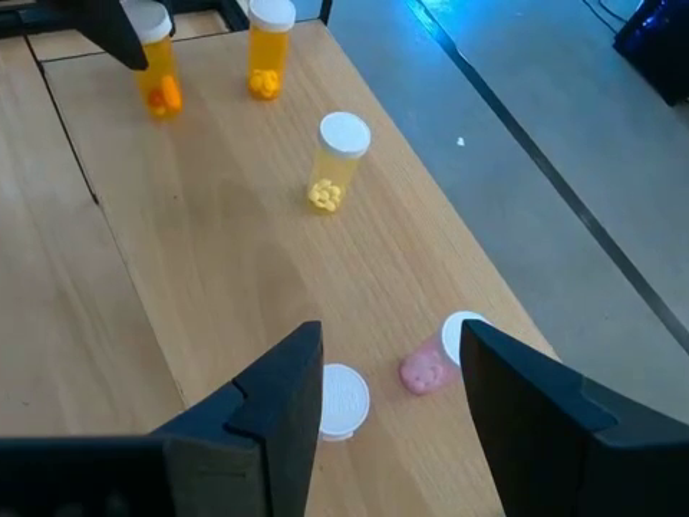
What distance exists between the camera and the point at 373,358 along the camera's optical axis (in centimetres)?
24.8

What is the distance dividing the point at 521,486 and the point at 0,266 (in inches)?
16.58

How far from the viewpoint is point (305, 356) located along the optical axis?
0.09 metres

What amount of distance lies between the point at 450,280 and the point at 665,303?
1708mm

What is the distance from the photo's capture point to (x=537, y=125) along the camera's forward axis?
1.90m

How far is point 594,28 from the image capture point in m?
2.36

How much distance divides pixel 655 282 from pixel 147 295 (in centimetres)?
186.7

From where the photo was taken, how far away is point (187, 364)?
0.23 m

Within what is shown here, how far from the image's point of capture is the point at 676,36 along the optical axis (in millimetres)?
2068

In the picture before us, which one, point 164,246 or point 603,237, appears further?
point 603,237

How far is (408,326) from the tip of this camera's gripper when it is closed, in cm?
15.5

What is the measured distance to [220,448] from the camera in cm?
4.5

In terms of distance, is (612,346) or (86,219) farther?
(612,346)

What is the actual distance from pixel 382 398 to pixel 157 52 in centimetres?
22.7

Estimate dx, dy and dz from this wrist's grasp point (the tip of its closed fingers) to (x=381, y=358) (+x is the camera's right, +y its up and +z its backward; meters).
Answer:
(0.006, -0.035, -0.140)

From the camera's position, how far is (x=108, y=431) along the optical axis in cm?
33.5

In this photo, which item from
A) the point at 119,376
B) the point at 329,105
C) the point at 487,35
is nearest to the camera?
the point at 329,105

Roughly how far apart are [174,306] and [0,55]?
403mm

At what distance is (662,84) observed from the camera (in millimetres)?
2194

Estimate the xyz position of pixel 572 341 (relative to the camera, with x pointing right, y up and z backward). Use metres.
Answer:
(0.719, -0.261, -1.444)

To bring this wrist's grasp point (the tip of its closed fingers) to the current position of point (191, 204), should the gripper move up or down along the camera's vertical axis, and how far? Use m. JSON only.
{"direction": "up", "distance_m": 0.049}

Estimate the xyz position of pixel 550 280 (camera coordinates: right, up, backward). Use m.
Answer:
(0.691, -0.075, -1.538)

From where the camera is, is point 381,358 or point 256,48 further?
point 256,48

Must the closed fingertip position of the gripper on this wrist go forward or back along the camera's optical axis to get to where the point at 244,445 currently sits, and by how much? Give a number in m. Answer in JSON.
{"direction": "back", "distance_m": 0.054}

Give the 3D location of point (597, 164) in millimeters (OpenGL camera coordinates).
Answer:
(1037, 384, -1867)

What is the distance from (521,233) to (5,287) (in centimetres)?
152.7

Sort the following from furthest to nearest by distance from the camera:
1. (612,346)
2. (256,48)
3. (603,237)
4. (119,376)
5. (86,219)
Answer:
(603,237), (612,346), (86,219), (119,376), (256,48)
